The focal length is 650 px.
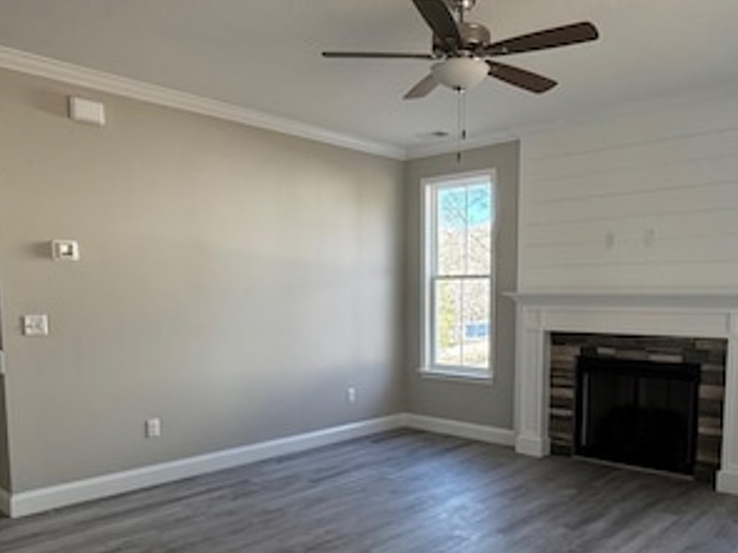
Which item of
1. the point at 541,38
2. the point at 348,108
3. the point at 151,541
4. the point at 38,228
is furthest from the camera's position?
the point at 348,108

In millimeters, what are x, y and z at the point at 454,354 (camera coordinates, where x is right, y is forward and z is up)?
(852, 6329, -800)

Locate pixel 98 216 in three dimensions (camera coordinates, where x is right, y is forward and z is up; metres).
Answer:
(-1.77, 4.53, 0.35)

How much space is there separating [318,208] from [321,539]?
3.09 m

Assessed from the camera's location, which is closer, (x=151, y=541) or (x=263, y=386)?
(x=151, y=541)

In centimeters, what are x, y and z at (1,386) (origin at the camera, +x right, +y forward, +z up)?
(-226, 413, -71)

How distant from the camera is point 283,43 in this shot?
3.91 meters

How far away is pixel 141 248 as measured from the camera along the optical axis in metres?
4.73

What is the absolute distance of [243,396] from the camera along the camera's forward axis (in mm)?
5285

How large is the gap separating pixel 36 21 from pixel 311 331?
3020mm

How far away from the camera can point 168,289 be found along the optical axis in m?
4.86

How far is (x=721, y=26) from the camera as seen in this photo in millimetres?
3555

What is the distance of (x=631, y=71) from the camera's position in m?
4.28

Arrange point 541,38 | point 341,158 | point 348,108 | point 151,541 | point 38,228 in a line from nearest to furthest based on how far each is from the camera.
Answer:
point 541,38 < point 151,541 < point 38,228 < point 348,108 < point 341,158

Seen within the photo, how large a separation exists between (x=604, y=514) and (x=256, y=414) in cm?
284

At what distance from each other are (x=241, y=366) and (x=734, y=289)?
374 cm

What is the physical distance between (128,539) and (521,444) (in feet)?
10.7

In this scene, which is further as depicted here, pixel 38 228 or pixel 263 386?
pixel 263 386

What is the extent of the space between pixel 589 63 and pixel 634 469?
3.00 metres

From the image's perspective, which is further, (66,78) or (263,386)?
(263,386)

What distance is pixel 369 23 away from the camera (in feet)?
11.8

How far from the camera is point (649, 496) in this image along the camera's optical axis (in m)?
4.22

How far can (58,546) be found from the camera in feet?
11.7
